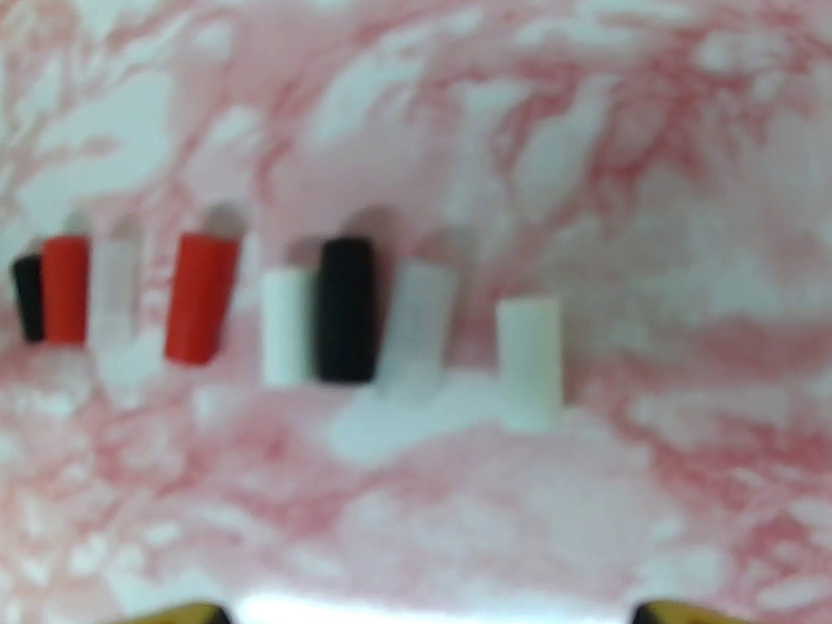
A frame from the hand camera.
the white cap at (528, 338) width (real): 0.6 in
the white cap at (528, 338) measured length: 1.3 in
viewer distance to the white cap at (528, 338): 6.2 in
